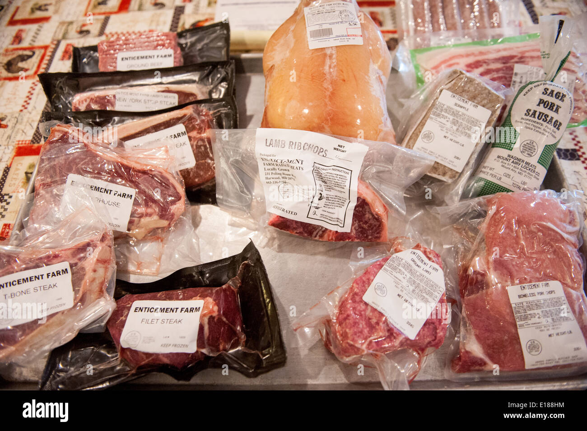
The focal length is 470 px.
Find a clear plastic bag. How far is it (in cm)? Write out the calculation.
Location: (316, 184)
Edges: (217, 172), (402, 193)
Span in pixels = √((402 - 217)² + (193 - 172)²) = 186 px
Real span ≈ 22.3 cm
Distance from the camera = focal length · real span / span in pixels = 470 · 22.3 / 186 = 56.3 cm
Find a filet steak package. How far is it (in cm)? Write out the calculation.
Location: (185, 341)
Edges: (46, 369), (273, 301)
Span in pixels = √((273 - 46)² + (369 - 301)²) = 237 px
Real span ≈ 25.0 cm
Distance from the camera = focal length · real span / span in pixels = 470 · 25.0 / 237 = 49.6 cm
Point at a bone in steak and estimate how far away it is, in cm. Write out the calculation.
Location: (114, 170)
Edges: (41, 150), (184, 203)
Span in pixels = √((184 - 41)² + (203 - 150)²) = 153 px
Real span ≈ 18.6 cm
Distance from the camera = focal length · real span / span in pixels = 470 · 18.6 / 153 = 57.1 cm
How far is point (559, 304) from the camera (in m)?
0.494
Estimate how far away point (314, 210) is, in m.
0.557
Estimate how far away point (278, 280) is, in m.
0.589
